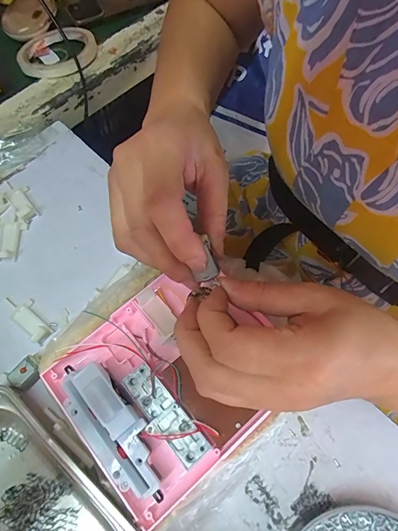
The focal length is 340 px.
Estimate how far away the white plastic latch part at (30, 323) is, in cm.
31.1
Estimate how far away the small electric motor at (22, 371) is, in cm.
29.2
